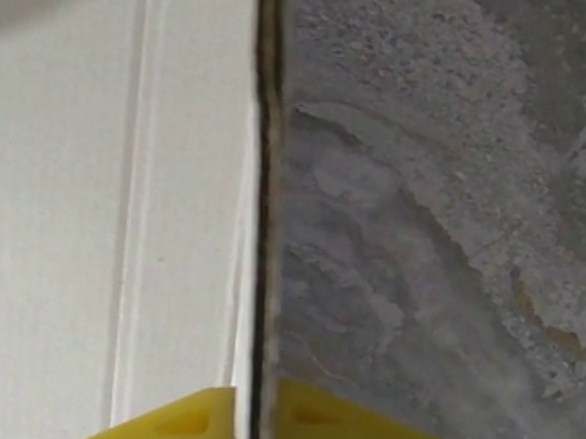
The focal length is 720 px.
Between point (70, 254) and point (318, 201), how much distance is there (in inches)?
3.11

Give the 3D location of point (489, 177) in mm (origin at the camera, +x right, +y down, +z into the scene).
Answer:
(57, -13, 212)

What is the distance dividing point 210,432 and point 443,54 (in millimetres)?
151

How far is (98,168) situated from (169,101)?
3.0cm

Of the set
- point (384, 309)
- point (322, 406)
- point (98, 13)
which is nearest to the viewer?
point (322, 406)

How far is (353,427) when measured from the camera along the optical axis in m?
0.08

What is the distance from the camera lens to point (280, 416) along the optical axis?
8.4 centimetres

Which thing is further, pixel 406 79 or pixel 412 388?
pixel 412 388

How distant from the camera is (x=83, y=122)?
0.21 meters

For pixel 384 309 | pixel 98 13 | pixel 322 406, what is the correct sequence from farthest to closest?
pixel 384 309 → pixel 98 13 → pixel 322 406

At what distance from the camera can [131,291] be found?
8.84 inches

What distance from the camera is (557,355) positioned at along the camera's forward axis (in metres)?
0.23

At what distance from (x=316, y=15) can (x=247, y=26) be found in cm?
2.0

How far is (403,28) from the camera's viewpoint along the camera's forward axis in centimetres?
20.1

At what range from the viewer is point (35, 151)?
0.699 feet

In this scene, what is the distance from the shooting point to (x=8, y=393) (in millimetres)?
236

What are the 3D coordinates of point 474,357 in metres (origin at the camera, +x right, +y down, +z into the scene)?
(0.055, 0.041, 0.228)

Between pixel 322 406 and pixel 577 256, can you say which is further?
pixel 577 256

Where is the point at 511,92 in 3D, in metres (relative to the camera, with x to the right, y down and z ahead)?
(0.062, -0.036, 0.206)

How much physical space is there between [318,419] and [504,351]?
15.8 cm

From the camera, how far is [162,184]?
0.706 ft

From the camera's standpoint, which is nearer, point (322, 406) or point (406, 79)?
point (322, 406)

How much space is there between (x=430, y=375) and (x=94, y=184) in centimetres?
11.9
